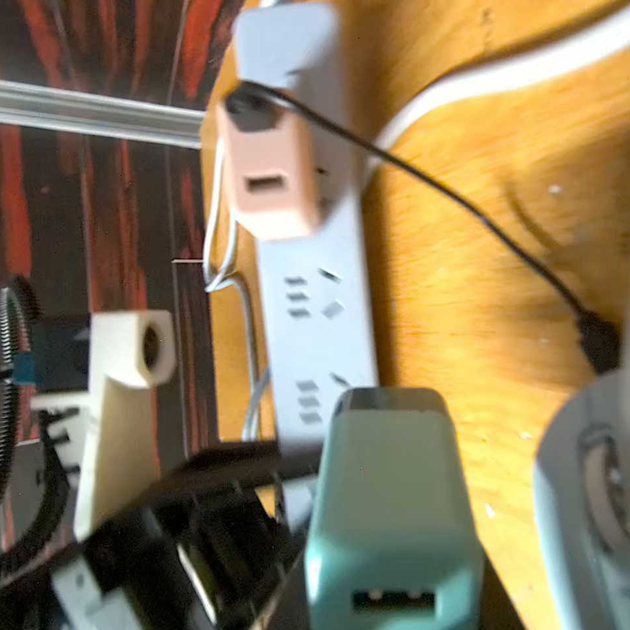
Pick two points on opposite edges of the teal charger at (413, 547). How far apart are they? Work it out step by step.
Real span ~ 2.6 cm
Endpoints: (306, 546), (483, 549)
Span in pixels = sqrt((483 - 306)**2 + (549 - 546)**2) = 177 px
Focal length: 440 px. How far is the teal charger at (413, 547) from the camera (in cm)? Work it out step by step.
Depth = focal length * real span / span in pixels = 440 * 2.6 / 177 = 6.5 cm
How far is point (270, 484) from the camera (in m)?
0.178
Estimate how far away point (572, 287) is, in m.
0.116
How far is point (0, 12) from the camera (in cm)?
43.5
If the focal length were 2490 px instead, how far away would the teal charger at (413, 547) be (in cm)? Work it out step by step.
Depth = focal length * real span / span in pixels = 2490 * 2.6 / 177 = 36.6 cm
